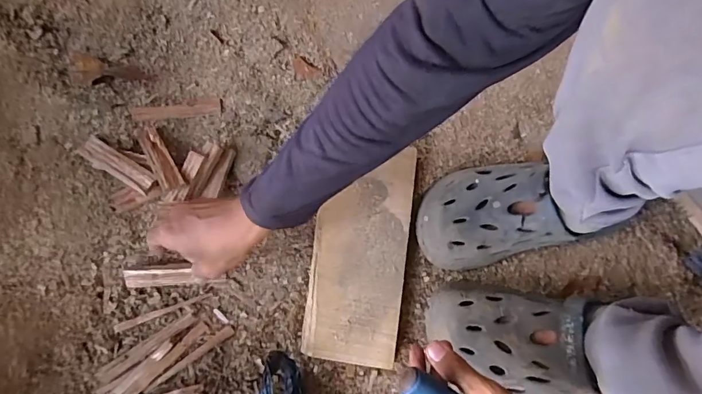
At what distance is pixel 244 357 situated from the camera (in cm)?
49.1

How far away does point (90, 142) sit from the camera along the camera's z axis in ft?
1.762

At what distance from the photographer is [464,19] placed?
28.5 cm

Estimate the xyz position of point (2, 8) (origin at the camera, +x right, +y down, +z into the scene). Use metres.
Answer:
(-0.489, -0.265, 0.592)

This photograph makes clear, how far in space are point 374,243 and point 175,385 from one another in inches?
11.03

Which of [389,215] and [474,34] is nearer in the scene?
[474,34]

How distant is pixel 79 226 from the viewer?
51.4cm

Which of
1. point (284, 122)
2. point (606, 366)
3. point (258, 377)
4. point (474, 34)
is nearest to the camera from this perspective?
point (474, 34)

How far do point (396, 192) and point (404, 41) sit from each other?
23.2 cm

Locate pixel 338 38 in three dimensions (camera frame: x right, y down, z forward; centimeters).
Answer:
(-1.9, -23.2, 61.7)

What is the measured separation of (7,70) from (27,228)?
23.5 centimetres

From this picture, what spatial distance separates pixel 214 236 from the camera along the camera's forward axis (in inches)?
16.33

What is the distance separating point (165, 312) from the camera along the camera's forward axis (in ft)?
1.641

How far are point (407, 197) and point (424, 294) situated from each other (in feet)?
0.395

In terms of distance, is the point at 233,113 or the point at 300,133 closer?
the point at 300,133

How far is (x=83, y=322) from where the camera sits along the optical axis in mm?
490

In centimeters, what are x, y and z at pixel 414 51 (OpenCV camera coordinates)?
(4.8, -11.0, 31.8)

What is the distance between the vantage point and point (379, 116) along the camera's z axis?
1.128 ft

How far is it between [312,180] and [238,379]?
27.1cm

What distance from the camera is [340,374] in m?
0.490

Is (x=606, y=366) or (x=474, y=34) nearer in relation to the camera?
(x=474, y=34)

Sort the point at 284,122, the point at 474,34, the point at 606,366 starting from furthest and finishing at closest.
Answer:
the point at 284,122
the point at 606,366
the point at 474,34

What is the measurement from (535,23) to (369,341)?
0.353 metres
